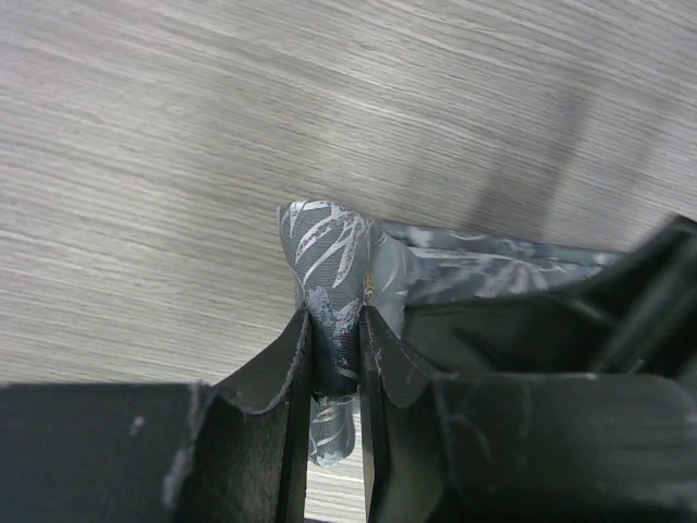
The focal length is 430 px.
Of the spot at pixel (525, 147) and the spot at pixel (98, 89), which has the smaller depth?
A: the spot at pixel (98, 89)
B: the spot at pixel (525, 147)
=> A
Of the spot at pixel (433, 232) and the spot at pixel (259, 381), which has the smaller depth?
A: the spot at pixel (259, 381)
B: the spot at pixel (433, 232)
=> A
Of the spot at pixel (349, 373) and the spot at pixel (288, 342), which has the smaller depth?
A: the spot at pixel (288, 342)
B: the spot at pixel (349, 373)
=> A
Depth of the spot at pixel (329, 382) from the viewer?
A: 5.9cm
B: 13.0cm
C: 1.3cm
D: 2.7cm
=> B
